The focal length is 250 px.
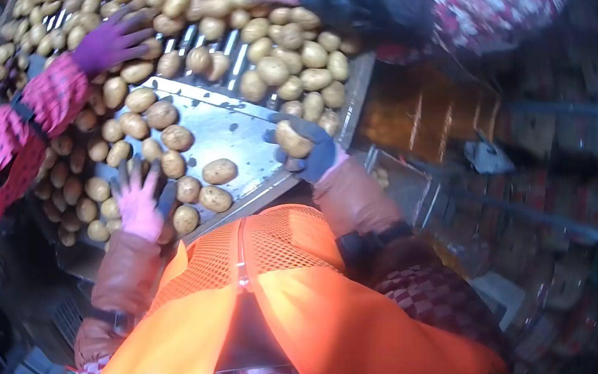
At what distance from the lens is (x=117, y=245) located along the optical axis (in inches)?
13.41

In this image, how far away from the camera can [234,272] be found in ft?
0.804

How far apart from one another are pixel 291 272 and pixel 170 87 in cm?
43.3

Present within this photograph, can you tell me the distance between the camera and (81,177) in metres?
0.414

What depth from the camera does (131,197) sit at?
1.328 ft

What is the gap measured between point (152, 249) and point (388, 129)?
3.205 feet

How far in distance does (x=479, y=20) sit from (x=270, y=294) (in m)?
0.476

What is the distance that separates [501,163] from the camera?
1323 mm

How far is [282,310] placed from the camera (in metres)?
0.185

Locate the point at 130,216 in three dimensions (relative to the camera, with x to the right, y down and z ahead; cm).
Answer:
(-31.2, 6.2, 39.7)

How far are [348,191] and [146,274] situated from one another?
355mm

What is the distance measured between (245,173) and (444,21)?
0.488 m

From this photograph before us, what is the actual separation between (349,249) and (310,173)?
0.140 meters

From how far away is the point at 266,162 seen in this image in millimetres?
540

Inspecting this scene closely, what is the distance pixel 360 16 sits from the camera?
35.4 cm

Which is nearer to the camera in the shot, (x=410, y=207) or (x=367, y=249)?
(x=367, y=249)

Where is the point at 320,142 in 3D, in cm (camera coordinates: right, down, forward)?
(3.4, -6.7, 38.5)

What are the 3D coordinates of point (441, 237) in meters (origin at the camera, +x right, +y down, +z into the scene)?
(0.991, 0.363, 1.528)

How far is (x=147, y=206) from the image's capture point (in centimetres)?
40.8
